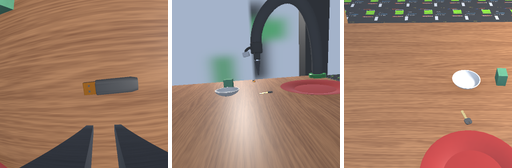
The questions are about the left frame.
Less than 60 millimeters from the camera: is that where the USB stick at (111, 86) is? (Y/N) N
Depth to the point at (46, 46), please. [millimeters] 141 millimeters
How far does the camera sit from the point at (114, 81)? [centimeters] 12.4 centimeters
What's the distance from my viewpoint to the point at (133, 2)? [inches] 4.5 inches
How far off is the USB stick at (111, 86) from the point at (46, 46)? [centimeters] 7.7 centimeters
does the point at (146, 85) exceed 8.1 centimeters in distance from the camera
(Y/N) Y
